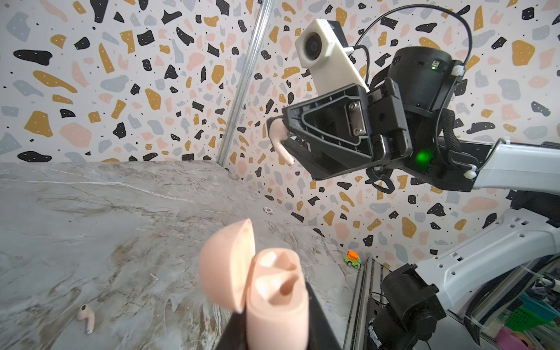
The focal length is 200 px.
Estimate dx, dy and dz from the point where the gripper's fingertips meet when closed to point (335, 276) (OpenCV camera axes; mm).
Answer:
(159, 175, 425)

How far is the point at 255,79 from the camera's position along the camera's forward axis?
836 mm

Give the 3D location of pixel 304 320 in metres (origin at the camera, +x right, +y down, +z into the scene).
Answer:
(0.009, 0.040, 0.063)

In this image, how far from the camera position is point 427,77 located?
0.673 feet

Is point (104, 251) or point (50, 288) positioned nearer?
point (50, 288)

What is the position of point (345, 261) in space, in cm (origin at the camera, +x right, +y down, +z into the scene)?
(21.3, 21.8, 60.3)

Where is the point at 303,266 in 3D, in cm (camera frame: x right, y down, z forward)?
(7.1, 19.3, 50.2)

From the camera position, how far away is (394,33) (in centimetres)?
61.7

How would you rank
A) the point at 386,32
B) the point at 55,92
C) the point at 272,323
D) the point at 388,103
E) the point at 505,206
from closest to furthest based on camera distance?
the point at 272,323 → the point at 388,103 → the point at 55,92 → the point at 505,206 → the point at 386,32

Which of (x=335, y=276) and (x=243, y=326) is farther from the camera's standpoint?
(x=335, y=276)

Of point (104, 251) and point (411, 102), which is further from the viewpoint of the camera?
point (104, 251)

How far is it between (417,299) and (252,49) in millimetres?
889

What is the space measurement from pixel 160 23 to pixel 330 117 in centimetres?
60.5

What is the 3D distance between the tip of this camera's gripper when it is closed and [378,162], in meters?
0.130

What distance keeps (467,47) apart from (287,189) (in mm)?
667

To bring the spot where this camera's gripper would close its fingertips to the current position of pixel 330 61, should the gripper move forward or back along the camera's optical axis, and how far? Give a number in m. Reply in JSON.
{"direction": "forward", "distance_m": 0.103}

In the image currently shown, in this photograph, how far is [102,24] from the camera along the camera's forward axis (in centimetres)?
44.2

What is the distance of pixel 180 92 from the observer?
65.3 cm

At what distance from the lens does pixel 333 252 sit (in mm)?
621

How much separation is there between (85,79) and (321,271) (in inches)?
28.31

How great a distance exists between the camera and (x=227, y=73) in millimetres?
767

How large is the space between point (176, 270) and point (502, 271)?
0.540 metres

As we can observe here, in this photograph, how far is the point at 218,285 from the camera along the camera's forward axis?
0.067m

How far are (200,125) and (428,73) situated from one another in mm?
740

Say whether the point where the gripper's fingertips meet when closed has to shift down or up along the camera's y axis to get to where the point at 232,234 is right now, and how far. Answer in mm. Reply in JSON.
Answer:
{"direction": "up", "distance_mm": 33}

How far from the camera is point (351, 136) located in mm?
165

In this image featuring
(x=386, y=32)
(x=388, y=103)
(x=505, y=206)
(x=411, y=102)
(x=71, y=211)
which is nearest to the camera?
(x=388, y=103)
